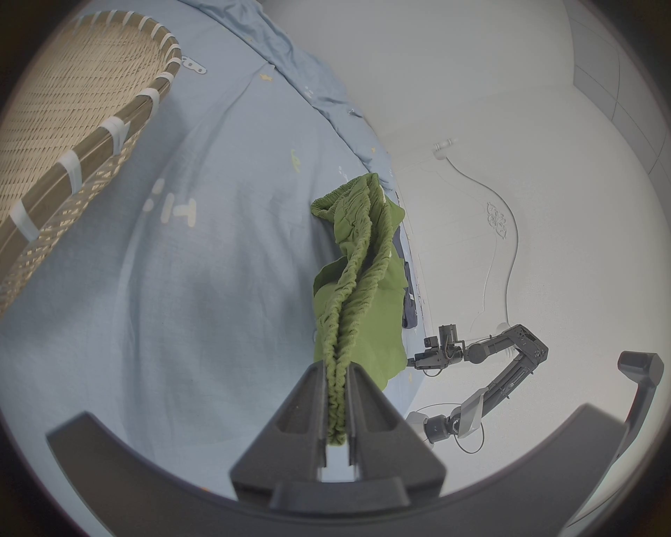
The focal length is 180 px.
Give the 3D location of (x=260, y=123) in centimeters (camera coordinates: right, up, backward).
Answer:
(-11.7, 22.7, -22.3)

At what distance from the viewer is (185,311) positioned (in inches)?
4.32

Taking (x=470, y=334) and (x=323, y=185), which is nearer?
(x=323, y=185)

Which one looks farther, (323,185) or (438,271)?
(438,271)

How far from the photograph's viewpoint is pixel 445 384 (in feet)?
2.396

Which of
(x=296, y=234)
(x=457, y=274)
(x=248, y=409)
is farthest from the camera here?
(x=457, y=274)

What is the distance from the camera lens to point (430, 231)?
101.3cm

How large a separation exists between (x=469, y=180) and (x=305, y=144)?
1.124 meters

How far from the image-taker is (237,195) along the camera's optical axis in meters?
0.172

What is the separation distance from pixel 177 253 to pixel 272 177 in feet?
0.534

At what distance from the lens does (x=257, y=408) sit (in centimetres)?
13.2

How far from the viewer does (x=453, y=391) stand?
2.293 feet

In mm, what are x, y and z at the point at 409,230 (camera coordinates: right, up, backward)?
(475, 246, -1098)

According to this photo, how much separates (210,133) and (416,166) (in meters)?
1.379

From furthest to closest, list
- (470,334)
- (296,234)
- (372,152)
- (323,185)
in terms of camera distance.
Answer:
(470,334) → (372,152) → (323,185) → (296,234)

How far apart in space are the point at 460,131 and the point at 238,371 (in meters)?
1.767

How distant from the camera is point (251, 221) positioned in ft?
0.599

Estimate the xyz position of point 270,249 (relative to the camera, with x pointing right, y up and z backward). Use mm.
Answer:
(-73, 22, -197)

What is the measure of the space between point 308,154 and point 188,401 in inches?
15.91

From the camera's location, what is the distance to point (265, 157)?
219 millimetres

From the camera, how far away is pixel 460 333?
805mm

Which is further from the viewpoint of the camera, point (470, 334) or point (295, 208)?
point (470, 334)

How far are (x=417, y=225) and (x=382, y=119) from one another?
1.129m
